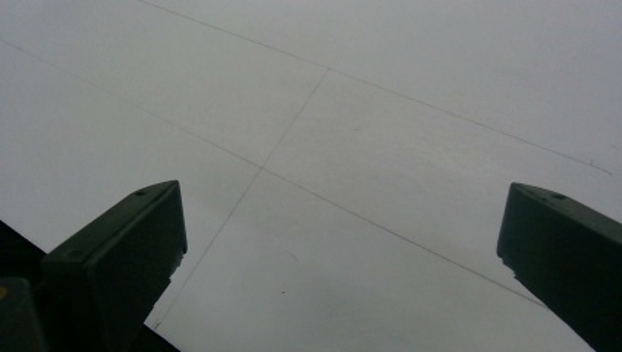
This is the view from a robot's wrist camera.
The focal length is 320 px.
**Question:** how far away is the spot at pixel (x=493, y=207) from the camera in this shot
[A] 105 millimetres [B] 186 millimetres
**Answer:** B

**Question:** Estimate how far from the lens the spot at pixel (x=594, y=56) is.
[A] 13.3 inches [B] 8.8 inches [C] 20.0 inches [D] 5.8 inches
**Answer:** B

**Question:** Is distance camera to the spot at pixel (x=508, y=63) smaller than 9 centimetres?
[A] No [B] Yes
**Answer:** A

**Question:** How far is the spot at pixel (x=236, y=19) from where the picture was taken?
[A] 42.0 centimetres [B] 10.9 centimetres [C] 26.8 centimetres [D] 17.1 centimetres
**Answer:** C

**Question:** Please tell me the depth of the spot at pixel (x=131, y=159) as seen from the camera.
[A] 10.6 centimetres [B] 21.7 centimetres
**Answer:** B

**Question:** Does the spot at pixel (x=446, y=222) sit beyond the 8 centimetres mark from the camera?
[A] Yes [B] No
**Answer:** A

